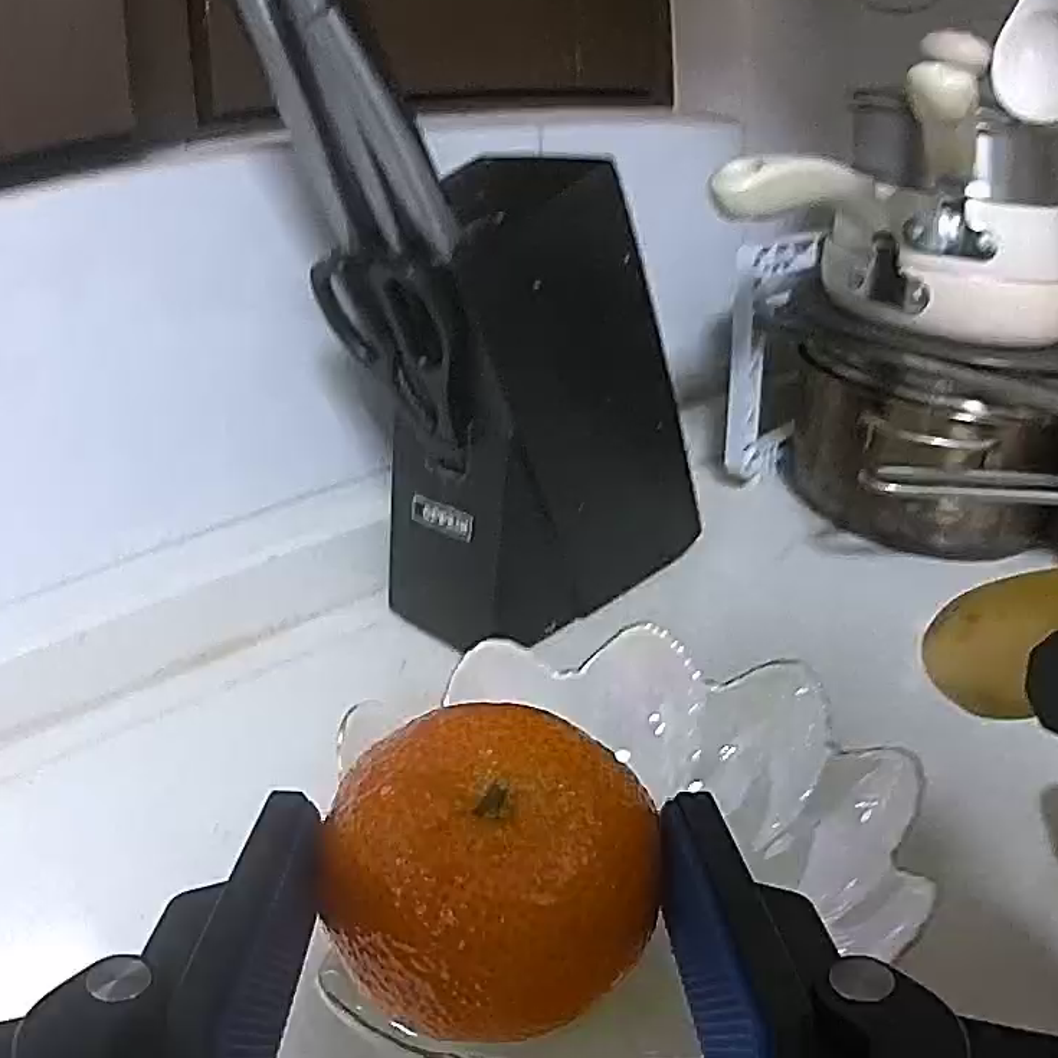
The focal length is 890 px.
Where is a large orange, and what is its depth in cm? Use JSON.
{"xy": [485, 841], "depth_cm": 10.1}
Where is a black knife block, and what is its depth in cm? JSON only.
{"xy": [566, 503], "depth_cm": 41.8}
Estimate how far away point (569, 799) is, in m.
0.107
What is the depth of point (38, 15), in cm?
29.5
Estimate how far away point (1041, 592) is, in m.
0.141
